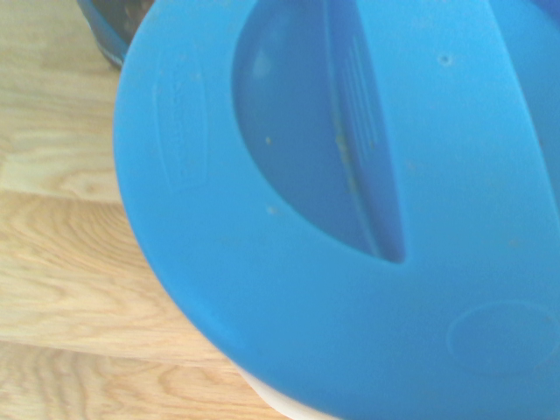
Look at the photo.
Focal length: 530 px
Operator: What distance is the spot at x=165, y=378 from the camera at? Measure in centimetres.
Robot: 34.2 cm
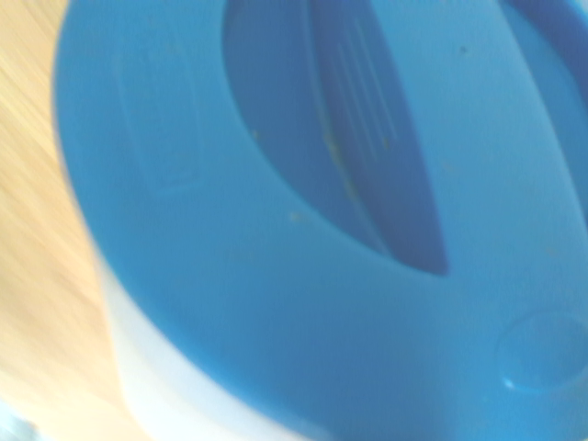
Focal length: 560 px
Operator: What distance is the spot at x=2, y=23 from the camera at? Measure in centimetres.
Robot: 34.4 cm
